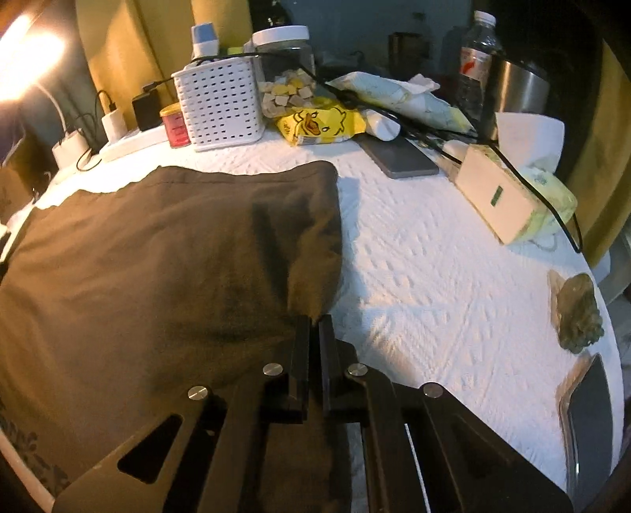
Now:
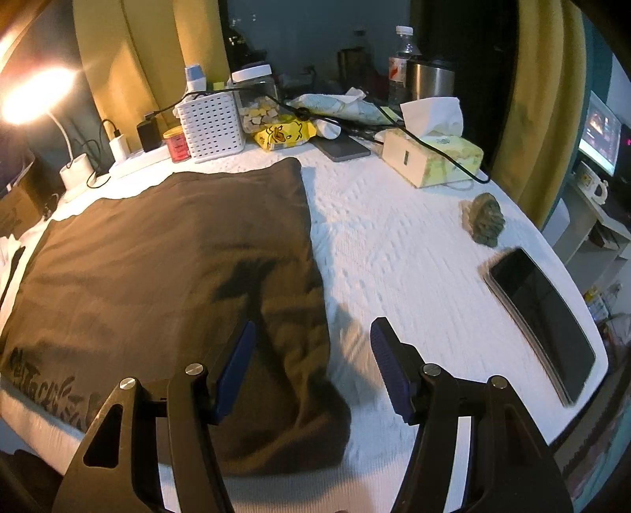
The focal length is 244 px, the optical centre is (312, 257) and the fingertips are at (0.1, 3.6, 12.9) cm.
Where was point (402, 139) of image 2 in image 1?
[494, 166]
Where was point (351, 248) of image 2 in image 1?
[411, 364]
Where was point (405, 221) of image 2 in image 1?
[490, 310]
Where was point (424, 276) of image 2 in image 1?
[500, 414]
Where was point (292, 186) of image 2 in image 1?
[320, 214]
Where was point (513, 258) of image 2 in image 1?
[595, 378]
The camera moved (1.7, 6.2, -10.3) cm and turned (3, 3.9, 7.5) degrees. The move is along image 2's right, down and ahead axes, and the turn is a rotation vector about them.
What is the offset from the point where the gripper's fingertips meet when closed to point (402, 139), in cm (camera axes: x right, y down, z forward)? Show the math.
Match in image 1: (494, 166)
Lens distortion: too large to triangulate
Depth by eye: about 26.6 cm
Right of the camera: about 11.2 cm
Down from the camera: about -14.9 cm
Offset = (right, down, depth) - fingertips = (11.2, -14.9, 26.6) - (0.1, 3.6, 12.9) = (11.1, -18.5, 13.7) cm
Between the fingers? no
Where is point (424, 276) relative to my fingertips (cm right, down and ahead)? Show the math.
Match in image 1: (500, 414)
Lens distortion: too large to triangulate
Depth by eye: about 18.9 cm
Right of the camera: about 9.3 cm
Down from the camera: about 1.5 cm
Offset = (right, down, depth) - fingertips = (9.3, 1.5, 18.9) - (0.1, 3.6, 12.9) = (9.2, -2.1, 6.0) cm
Between the fingers? no
